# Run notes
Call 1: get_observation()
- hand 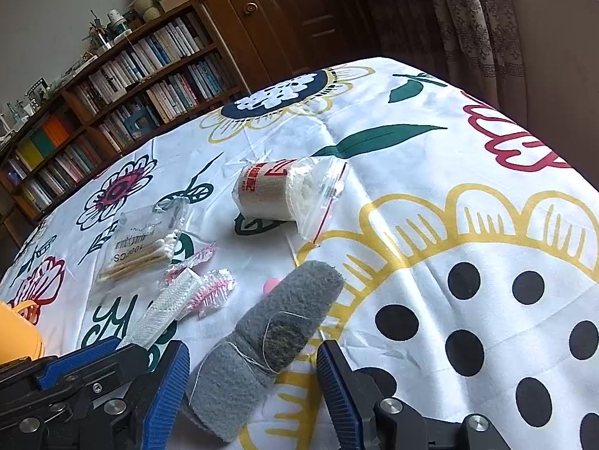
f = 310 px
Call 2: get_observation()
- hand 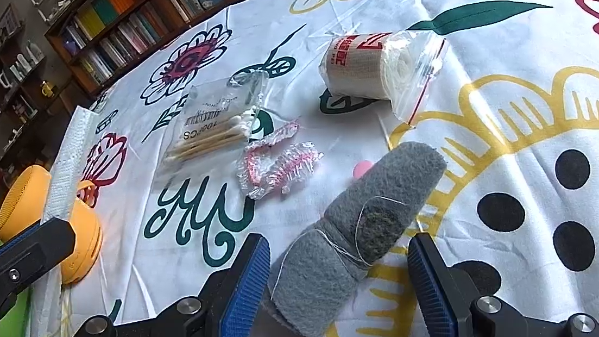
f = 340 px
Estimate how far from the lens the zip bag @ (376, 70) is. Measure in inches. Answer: It's roughly 6 inches from the lens.
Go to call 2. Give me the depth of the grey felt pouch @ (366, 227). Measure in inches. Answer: That's 5 inches.
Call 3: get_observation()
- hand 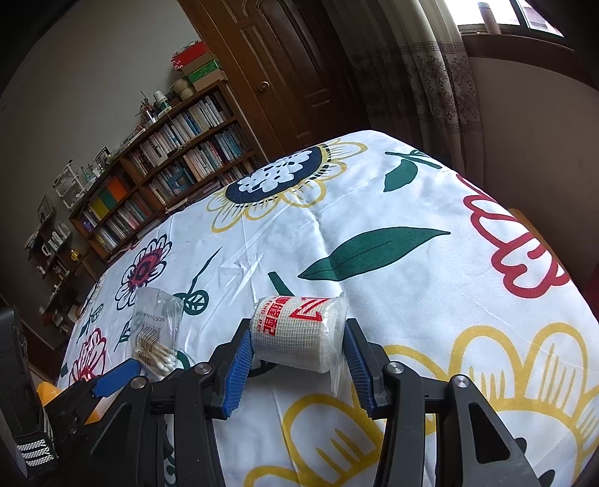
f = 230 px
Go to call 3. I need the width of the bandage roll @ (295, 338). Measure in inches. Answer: Probably around 2 inches.
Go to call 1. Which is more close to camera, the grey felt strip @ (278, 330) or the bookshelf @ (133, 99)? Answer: It looks like the grey felt strip is nearer.
